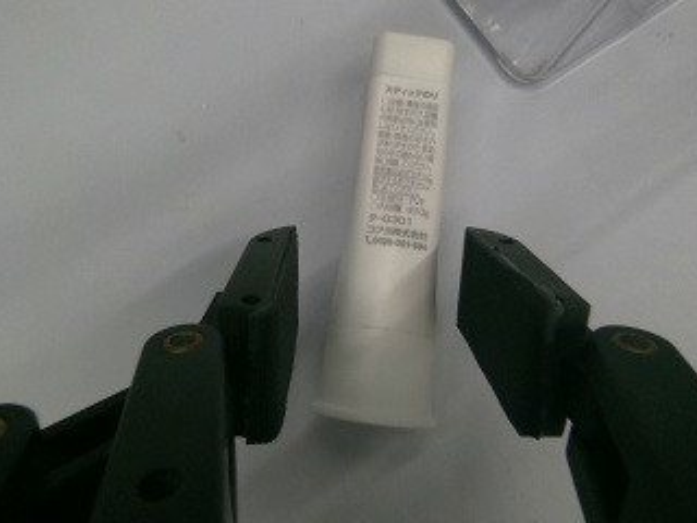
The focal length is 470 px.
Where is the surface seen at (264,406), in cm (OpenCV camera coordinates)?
(-1.3, 2.3, 7.5)

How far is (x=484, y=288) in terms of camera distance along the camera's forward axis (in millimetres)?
92

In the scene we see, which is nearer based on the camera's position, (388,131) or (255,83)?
(388,131)

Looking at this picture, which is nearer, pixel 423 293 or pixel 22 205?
pixel 423 293

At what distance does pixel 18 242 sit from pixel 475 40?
133 mm

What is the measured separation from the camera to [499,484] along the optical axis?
11.3 centimetres

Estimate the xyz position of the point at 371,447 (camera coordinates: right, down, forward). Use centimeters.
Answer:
(0.5, 4.5, 11.3)

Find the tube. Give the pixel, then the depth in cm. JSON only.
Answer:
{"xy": [388, 219], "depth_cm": 10.0}

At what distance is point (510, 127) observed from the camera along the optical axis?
5.12 inches

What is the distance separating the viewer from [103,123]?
125 millimetres

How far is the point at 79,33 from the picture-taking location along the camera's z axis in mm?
129

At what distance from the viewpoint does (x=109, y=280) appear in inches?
4.62

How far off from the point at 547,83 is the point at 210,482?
0.433ft

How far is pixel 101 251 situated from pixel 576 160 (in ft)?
0.419

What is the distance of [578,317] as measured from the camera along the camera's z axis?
7.1cm

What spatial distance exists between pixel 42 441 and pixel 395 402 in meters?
0.059

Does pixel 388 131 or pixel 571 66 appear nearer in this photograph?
pixel 388 131

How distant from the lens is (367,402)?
0.305 feet
